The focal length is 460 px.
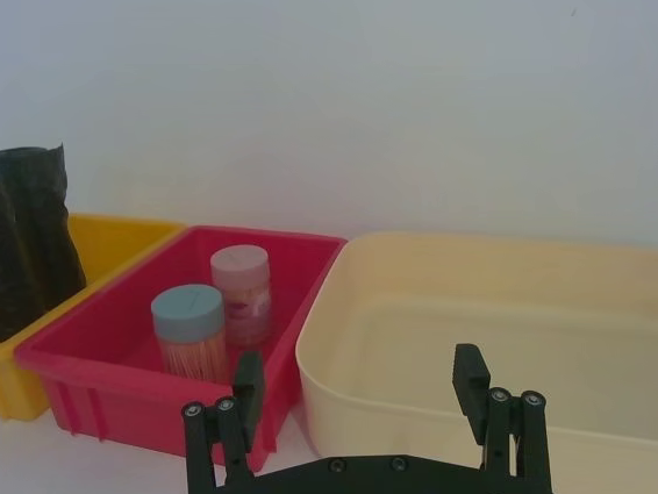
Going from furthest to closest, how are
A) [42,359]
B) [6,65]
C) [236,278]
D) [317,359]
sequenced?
[6,65], [236,278], [317,359], [42,359]

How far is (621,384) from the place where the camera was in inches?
14.50

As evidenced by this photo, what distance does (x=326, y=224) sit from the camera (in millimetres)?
557

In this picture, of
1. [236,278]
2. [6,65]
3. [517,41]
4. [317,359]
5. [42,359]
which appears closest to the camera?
[42,359]

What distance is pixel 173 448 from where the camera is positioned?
306 millimetres

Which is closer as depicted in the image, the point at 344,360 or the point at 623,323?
the point at 344,360

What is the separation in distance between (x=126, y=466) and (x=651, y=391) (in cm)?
40.2

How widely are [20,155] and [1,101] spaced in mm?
252

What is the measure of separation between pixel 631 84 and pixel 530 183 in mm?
126

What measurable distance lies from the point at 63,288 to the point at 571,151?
534 millimetres

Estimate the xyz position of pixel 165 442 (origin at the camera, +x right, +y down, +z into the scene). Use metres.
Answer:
(-0.109, 0.131, 0.304)

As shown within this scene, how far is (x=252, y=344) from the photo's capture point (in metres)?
0.41

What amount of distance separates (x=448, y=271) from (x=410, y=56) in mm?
222

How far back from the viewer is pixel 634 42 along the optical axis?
41.7 cm

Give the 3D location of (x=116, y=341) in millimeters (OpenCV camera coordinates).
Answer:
(-181, 80, 391)

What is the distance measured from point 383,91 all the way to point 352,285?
206mm

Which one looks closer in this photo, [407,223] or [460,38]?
[460,38]

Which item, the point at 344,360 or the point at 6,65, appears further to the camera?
the point at 6,65

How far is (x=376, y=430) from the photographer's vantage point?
0.810 feet

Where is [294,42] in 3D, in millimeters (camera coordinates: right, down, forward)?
(-36, -215, 486)

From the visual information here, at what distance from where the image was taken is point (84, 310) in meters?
0.35

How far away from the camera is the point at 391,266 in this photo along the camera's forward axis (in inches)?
18.78

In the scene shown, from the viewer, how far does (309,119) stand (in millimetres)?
512
